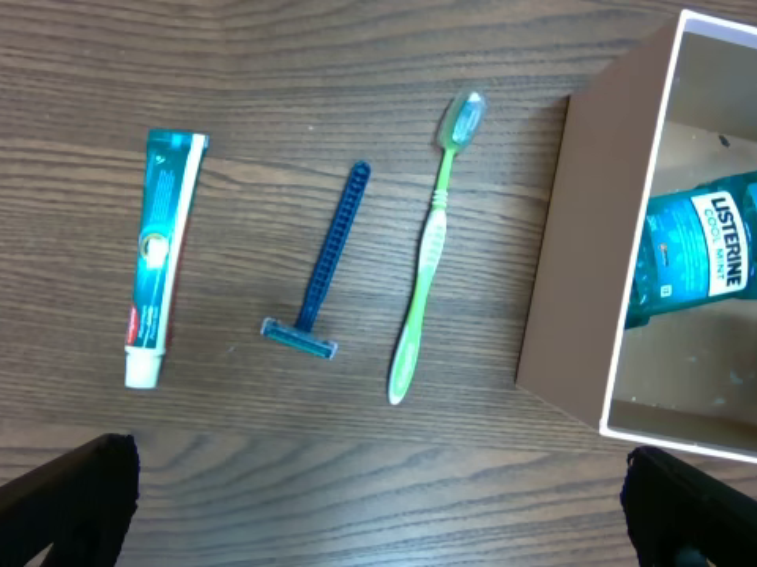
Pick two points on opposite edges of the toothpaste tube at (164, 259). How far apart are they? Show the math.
Actual span: about 14.3 cm
Edge pixels: (150, 388), (178, 133)
Span in the image = sqrt((178 - 150)^2 + (388 - 133)^2) = 257 px
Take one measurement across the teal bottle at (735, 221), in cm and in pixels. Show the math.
Actual span: about 7.1 cm
Edge pixels: (726, 178), (752, 298)
Span in the image = sqrt((752 - 726)^2 + (298 - 178)^2) = 123 px
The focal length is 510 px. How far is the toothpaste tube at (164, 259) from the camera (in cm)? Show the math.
Depth = focal length * actual span / span in the image = 510 * 14.3 / 257 = 28.4 cm
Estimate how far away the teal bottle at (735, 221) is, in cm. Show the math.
Depth = focal length * actual span / span in the image = 510 * 7.1 / 123 = 29.4 cm
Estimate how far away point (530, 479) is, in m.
0.316
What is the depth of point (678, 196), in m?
0.296
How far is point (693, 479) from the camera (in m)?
0.078
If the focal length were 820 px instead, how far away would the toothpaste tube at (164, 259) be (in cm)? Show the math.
Depth = focal length * actual span / span in the image = 820 * 14.3 / 257 = 45.6 cm
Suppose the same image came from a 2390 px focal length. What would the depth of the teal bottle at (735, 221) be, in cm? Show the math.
Depth = focal length * actual span / span in the image = 2390 * 7.1 / 123 = 138.0 cm
